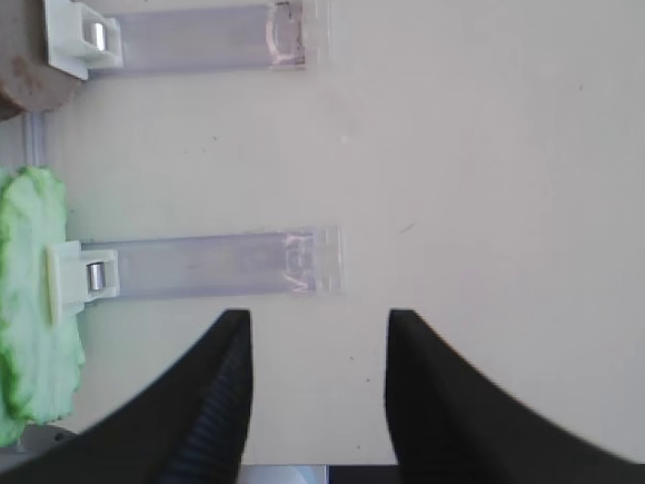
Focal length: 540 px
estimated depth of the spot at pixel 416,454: 0.10 m
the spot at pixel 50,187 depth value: 0.26 m
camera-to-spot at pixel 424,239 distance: 0.30 m
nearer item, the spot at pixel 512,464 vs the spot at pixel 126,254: The spot at pixel 512,464
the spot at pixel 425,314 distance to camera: 0.30 m
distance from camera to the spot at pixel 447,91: 0.29 m
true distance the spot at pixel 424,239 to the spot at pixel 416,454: 0.21 m
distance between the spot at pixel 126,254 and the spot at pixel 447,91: 0.20 m
